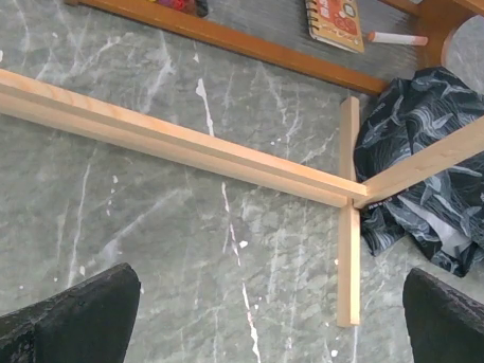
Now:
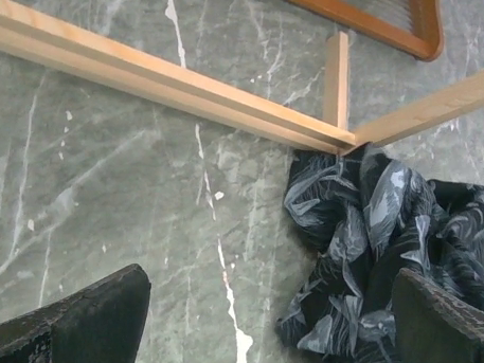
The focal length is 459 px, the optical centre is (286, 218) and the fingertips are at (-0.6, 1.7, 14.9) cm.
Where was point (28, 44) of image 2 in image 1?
[84, 124]
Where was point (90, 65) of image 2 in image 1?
[132, 137]
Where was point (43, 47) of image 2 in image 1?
[96, 125]
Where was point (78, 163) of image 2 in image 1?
[122, 218]
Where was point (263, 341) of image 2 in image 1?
out of view
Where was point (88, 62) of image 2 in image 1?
[130, 135]
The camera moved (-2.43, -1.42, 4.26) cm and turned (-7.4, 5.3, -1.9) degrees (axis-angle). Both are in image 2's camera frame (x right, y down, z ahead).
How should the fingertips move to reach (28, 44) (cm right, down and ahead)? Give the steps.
In image 1: (84, 124)
Lens distortion: small
With the camera's turn undone = (84, 124) rotated by (7.4, -5.3, 1.9) degrees = (27, 46)
Disparity in y = 46 − 44 = 2 px, too small to triangulate
Estimated depth ≈ 29.5 cm
Right of the camera ≈ -16.9 cm
Down from the camera ≈ -11.3 cm
Offset = (right, down, depth) − fingertips = (-16.9, -11.3, 29.5) − (-0.6, 1.7, 14.9) = (-16.3, -13.0, 14.6) cm
Between the fingers? no
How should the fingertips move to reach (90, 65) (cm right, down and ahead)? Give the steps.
In image 1: (132, 137)
Lens distortion: small
With the camera's turn undone = (132, 137) rotated by (7.4, -5.3, 1.9) degrees = (81, 64)
Disparity in x = 81 − 90 = -9 px, too small to triangulate
Estimated depth ≈ 31.7 cm
Right of the camera ≈ -13.7 cm
Down from the camera ≈ -10.7 cm
Offset = (right, down, depth) − fingertips = (-13.7, -10.7, 31.7) − (-0.6, 1.7, 14.9) = (-13.1, -12.4, 16.8) cm
Between the fingers? no
